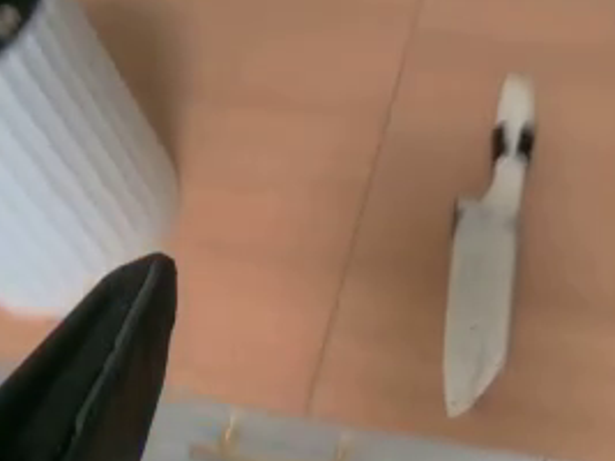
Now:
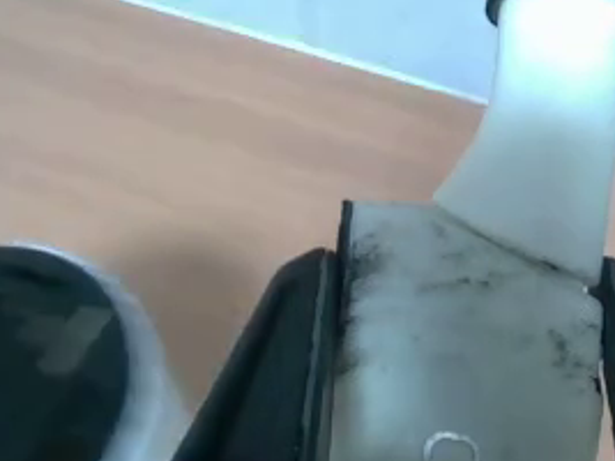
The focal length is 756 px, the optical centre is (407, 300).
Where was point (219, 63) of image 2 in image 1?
out of view
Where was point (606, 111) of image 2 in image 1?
out of view
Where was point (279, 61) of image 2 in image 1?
out of view
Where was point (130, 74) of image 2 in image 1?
out of view
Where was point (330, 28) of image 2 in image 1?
out of view
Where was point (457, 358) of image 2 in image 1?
out of view
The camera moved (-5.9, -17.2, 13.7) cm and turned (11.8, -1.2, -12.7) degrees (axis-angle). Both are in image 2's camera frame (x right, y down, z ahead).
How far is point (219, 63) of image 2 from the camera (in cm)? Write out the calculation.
Match in image 1: out of view, so can't triangulate
Estimated depth ≈ 71.6 cm
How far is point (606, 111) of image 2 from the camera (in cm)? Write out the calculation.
Match in image 1: out of view, so can't triangulate
Estimated depth ≈ 13.1 cm
